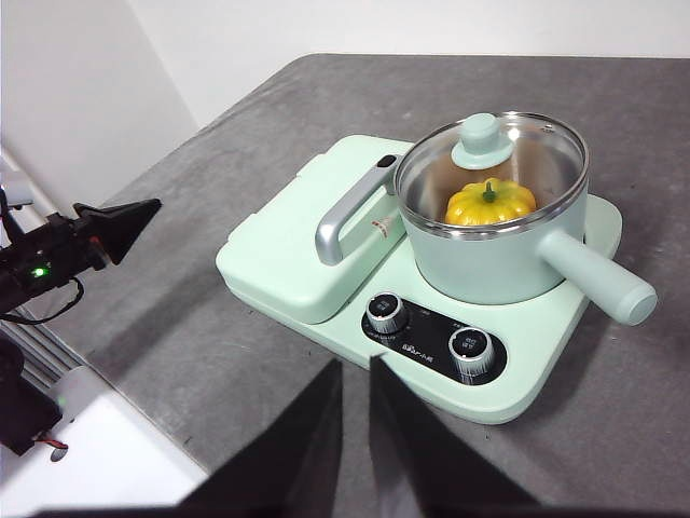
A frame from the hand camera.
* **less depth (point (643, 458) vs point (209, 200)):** point (643, 458)
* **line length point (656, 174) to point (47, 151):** 146.8 centimetres
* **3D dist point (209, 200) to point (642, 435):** 66.0 centimetres
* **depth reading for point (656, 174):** 54.2 centimetres
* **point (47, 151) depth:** 137.2 centimetres
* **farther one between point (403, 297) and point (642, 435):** point (403, 297)
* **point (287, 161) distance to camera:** 80.7 centimetres
